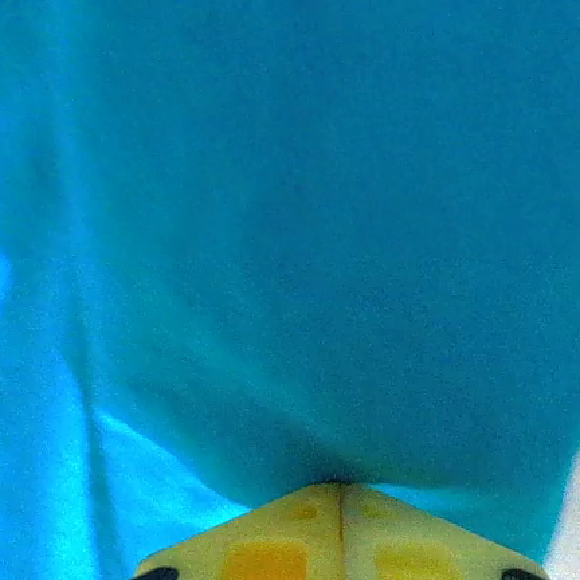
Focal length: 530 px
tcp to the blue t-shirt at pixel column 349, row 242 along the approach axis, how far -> 0.6 centimeters in the pointing direction.
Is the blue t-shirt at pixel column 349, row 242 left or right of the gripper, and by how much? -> Something like 0.1 centimeters to the right.
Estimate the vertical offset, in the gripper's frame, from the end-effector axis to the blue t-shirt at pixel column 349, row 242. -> Around 4.8 centimeters up, I think.
